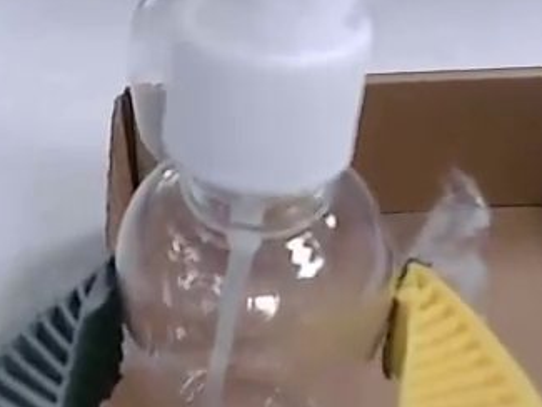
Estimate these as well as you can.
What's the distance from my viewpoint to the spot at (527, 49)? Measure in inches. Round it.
13 in

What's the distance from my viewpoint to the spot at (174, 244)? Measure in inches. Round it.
5 in

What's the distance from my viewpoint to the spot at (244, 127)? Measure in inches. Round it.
4 in

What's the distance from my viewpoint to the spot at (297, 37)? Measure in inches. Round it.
4 in

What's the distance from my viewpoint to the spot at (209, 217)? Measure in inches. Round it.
4 in

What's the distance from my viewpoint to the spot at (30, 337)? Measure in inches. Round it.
4 in

